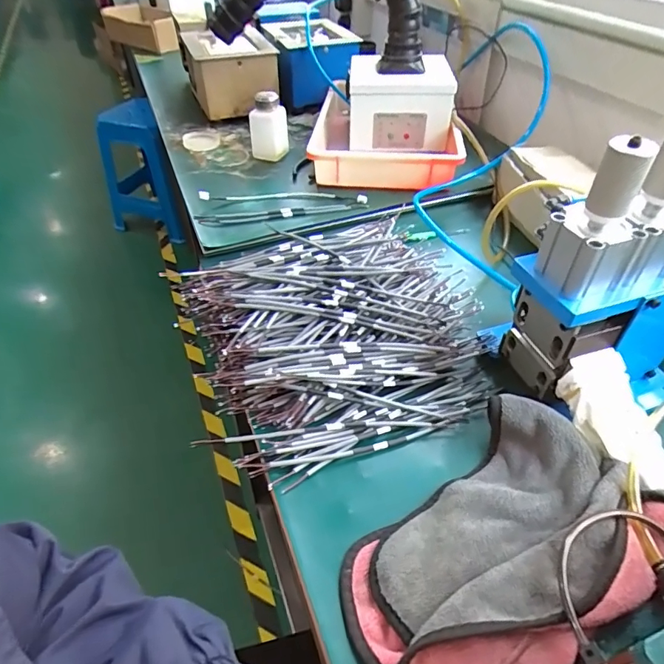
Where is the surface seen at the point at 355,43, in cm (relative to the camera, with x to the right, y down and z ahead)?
(4.9, -60.2, 97.3)

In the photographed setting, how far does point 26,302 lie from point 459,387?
7.573 ft

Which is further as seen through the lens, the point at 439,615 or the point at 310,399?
the point at 310,399

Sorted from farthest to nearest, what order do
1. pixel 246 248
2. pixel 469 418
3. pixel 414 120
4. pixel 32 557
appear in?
pixel 414 120 → pixel 246 248 → pixel 469 418 → pixel 32 557

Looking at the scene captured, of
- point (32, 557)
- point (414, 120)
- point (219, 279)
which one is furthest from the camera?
point (414, 120)

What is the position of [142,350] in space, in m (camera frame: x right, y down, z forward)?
(-0.700, 0.067, 1.723)

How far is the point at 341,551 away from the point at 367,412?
0.447 feet

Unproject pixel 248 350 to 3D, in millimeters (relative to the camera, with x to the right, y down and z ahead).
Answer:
(-85, 19, 476)

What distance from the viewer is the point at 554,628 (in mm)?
296

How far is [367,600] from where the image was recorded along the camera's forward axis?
0.346 m

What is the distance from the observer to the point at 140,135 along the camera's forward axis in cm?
181.6

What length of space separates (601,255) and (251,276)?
33.4 centimetres

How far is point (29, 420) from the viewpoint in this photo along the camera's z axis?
5.479 feet

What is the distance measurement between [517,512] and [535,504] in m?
0.018

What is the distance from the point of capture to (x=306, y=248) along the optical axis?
0.587m

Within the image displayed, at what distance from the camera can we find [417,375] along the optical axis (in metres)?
0.488

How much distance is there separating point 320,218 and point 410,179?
0.163m

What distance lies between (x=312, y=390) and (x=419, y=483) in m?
0.130

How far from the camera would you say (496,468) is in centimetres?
41.6

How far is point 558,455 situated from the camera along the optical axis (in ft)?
1.292

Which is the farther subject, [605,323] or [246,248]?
[246,248]

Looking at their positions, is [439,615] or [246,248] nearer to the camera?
[439,615]

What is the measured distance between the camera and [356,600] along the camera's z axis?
0.347 meters
